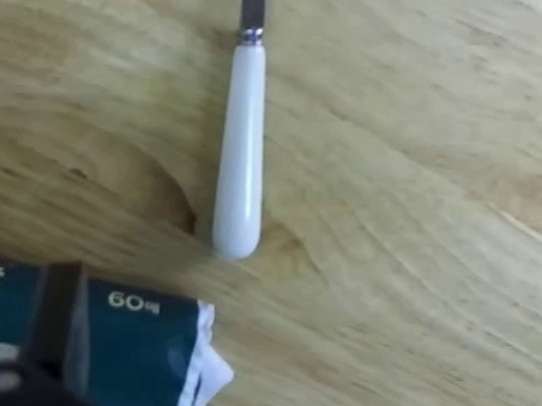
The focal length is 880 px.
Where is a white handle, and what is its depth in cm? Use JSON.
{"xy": [240, 173], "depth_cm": 24.6}
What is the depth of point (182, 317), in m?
0.244
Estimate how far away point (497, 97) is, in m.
0.248
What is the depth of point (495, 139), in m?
0.251
